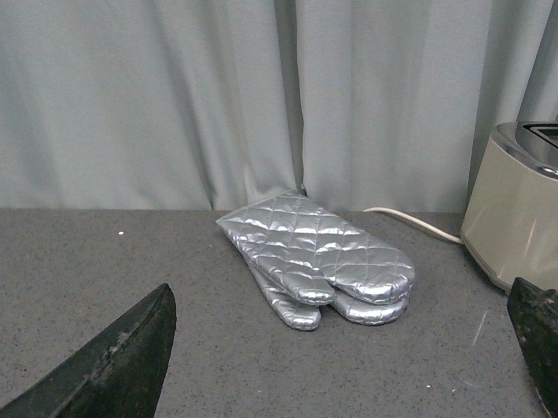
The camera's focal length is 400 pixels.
From the tips of the fingers, how far is it to the toaster?
Answer: About 42.5 centimetres
